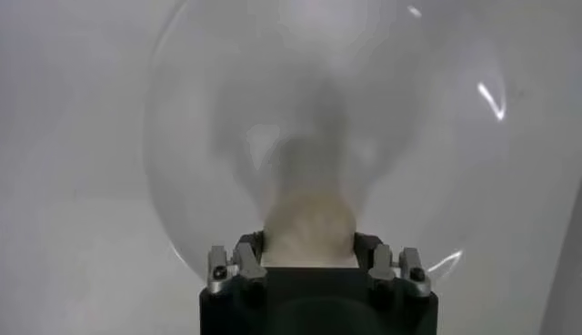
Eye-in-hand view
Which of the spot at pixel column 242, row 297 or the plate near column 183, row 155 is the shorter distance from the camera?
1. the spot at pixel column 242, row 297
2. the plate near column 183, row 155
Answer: 1. the spot at pixel column 242, row 297
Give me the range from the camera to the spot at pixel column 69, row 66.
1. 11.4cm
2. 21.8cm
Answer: 2. 21.8cm
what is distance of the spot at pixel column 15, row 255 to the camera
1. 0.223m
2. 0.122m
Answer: 1. 0.223m
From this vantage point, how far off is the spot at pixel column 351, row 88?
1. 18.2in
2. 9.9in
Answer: 2. 9.9in
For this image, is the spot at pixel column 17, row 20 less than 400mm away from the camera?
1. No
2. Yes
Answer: 2. Yes
